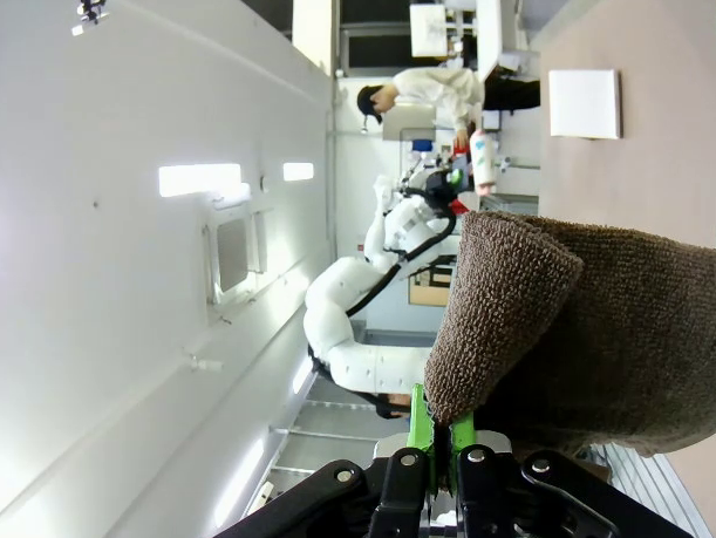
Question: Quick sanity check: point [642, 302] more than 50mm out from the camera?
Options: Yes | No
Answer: Yes

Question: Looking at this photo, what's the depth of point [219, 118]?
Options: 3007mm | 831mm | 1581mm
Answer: 3007mm

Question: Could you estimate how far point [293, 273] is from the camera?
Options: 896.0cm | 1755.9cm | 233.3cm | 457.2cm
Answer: 457.2cm

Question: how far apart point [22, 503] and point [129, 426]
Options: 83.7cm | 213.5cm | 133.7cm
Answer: 83.7cm

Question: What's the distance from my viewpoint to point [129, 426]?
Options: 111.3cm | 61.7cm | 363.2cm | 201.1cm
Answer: 201.1cm

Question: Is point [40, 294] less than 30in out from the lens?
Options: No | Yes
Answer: No

